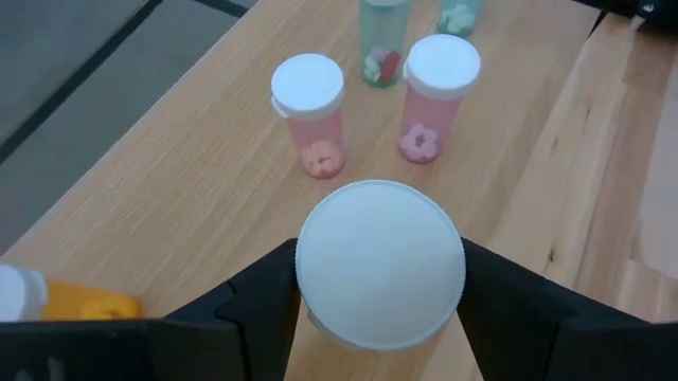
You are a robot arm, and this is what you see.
From the camera's view, compared with the small orange bottle located at (x=38, y=297), is the teal bottle located at (x=387, y=53) right or left?
right
The small orange bottle located at (x=38, y=297): which way does the white cap located at (x=382, y=264) have to move to get there, right or left?
left
In image coordinates, is the small orange bottle located at (x=38, y=297) located right or left of the pink bottle located at (x=307, y=83)?
left
Looking at the photo, should the gripper move up or down to decrease its distance from the small orange bottle located at (x=38, y=297)?
down
To get the white cap located at (x=382, y=264) to the pink bottle located at (x=307, y=83), which way does it have to go in the frame: down or up?
up
